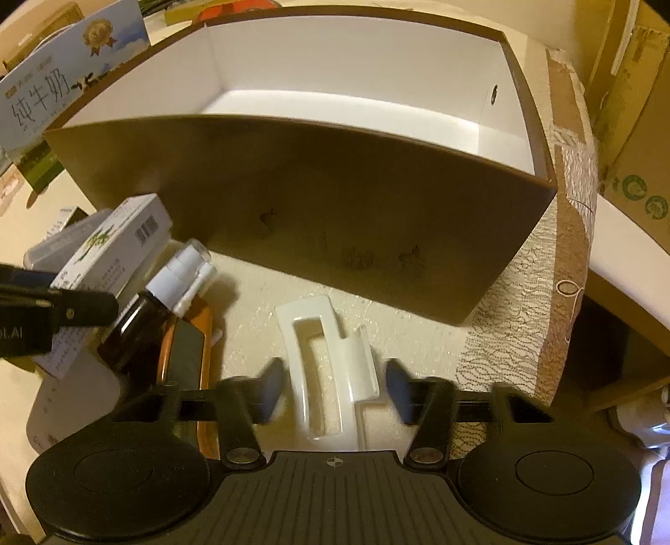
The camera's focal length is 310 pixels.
How far back from the lens is the brown box at x=326, y=227, in centimetres? Answer in a sentence.
Judging by eye, the brown box at x=326, y=227 is 14.4 cm from the camera.

Estimate how far from the lens the orange-edged phone at x=184, y=356 is. Measure in centimetres. Answer in a sentence.
From where the picture was taken, the orange-edged phone at x=184, y=356 is about 15.7 cm away.

What is the true 3D distance from the orange-edged phone at x=184, y=356 to the spot at pixel x=178, y=51, in centimetres? Answer in a sentence.
The 3D distance between the orange-edged phone at x=184, y=356 and the spot at pixel x=178, y=51 comes to 33.7 cm.

Which is closest to the camera between the spot at pixel x=402, y=246 and the spot at pixel x=277, y=47? Answer in a sentence.
When the spot at pixel x=402, y=246 and the spot at pixel x=277, y=47 are compared by distance to the camera, the closer is the spot at pixel x=402, y=246.

